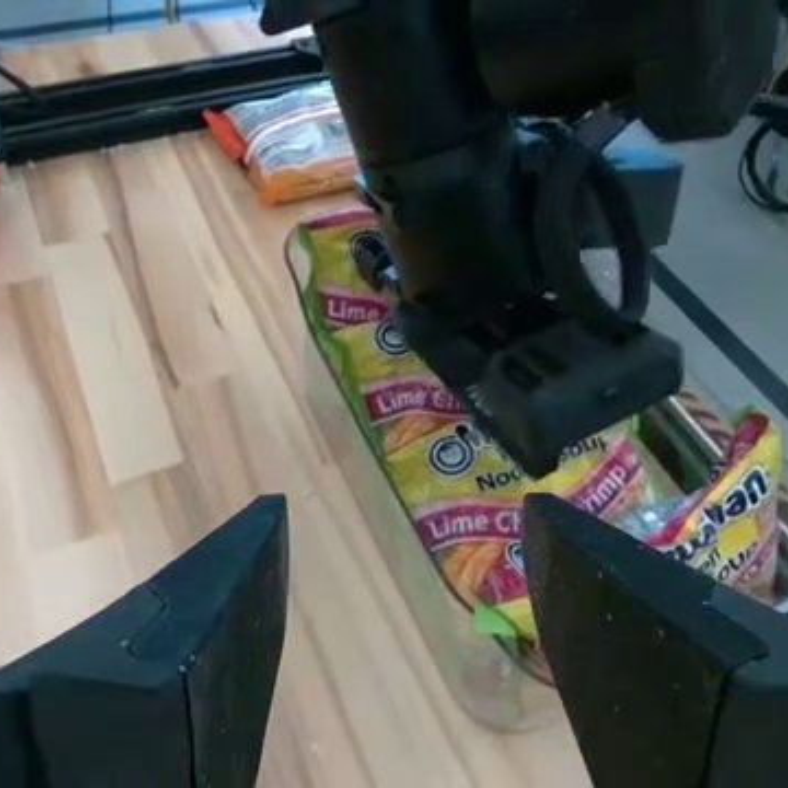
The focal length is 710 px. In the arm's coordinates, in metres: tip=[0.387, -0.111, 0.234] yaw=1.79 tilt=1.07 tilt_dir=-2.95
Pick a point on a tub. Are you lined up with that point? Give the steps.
Tub: pixel (452, 659)
Spot straight below the gripper: below the picture
Error right in the picture ≈ 0.050 m
Error up in the picture ≈ 0.067 m
Picture right, in the arm's axes = (cos(yaw), sin(yaw)) = (cos(1.79), sin(1.79)) = (-0.217, 0.976)
Picture up, in the arm's axes = (-sin(yaw), cos(yaw)) = (-0.976, -0.217)
Move = error right × picture right + error up × picture up = 0.050 × (-0.217, 0.976) + 0.067 × (-0.976, -0.217) = (-0.076, 0.034) m
New position = tip + move = (0.387, -0.111) + (-0.076, 0.034) = (0.311, -0.077) m
Length of the move = √((-0.076)² + 0.034²) = 0.083 m
Lined up (within 0.02 m)? 0.083 ≥ 0.02, so no
